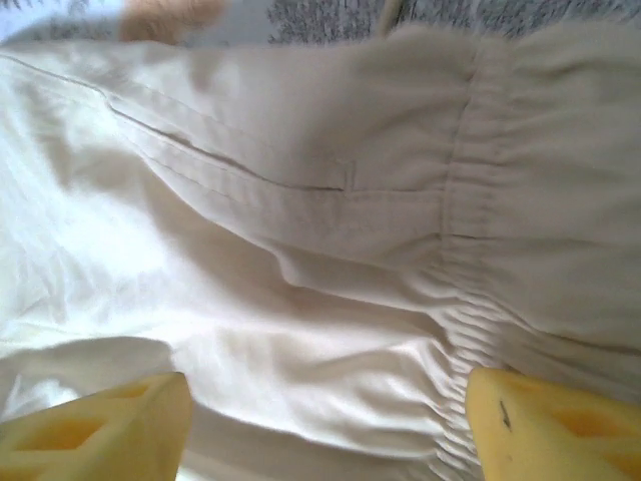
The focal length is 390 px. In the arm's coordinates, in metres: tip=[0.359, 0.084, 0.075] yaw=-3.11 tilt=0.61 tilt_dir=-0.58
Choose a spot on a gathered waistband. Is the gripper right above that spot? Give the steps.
Gathered waistband: pixel (471, 302)
Spot straight below the gripper: (378, 345)
Error right in the image ≈ 0.026 m
Error up in the image ≈ 0.015 m
Image right, in the arm's axes = (cos(yaw), sin(yaw)) = (cos(-3.11), sin(-3.11)) = (-1.000, -0.032)
Image up, in the arm's axes = (-sin(yaw), cos(yaw)) = (0.032, -1.000)
Move = error right × image right + error up × image up = 0.026 × (-1.000, -0.032) + 0.015 × (0.032, -1.000) = (-0.026, -0.016) m
Goal = tip + move = (0.359, 0.084) + (-0.026, -0.016) = (0.333, 0.068) m
Length of the move = √((-0.026)² + (-0.016)²) = 0.031 m
Lined up (within 0.02 m)? 0.031 ≥ 0.02, so no
